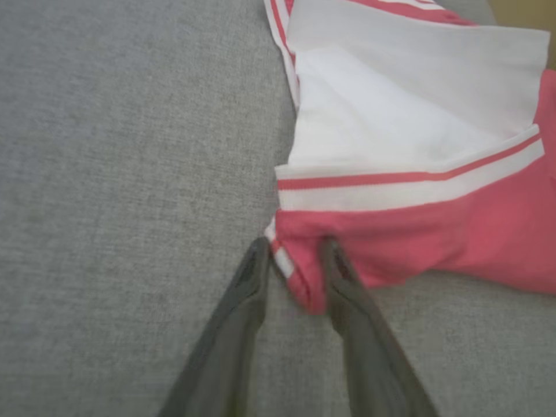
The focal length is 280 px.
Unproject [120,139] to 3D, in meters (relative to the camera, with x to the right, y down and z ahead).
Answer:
(-0.056, -0.024, 0.103)

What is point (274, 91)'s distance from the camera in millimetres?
137

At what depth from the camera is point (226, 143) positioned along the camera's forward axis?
11.6cm

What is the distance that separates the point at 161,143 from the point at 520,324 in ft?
0.602

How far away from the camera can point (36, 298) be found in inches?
3.08

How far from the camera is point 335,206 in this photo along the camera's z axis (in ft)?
0.327

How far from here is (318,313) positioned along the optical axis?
0.098 m

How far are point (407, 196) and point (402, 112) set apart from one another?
0.176 ft

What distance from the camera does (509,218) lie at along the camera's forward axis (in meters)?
0.129

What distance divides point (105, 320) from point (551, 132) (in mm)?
317

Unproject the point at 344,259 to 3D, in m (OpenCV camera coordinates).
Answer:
(0.020, 0.016, 0.085)

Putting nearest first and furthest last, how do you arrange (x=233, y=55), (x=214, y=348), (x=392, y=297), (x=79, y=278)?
1. (x=214, y=348)
2. (x=79, y=278)
3. (x=392, y=297)
4. (x=233, y=55)

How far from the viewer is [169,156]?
4.19 inches

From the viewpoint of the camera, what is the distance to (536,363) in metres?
0.123

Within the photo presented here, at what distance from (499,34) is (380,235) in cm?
12.6

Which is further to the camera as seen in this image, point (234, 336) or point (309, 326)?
point (309, 326)

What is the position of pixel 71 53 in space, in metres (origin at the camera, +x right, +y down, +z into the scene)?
(-0.080, -0.060, 0.113)

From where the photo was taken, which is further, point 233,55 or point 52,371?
point 233,55

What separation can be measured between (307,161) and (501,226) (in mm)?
101

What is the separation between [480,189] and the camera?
5.01 inches

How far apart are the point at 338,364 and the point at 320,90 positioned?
0.112 m

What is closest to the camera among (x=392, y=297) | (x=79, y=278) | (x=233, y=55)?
(x=79, y=278)

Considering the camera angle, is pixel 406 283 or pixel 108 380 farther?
pixel 406 283
